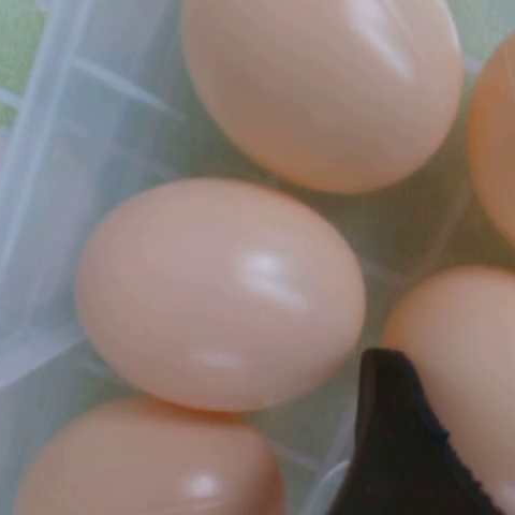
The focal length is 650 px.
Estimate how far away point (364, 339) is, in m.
0.15
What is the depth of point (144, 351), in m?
0.11
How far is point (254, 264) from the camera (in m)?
0.11
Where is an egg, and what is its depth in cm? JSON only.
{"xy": [336, 91], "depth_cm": 10.6}
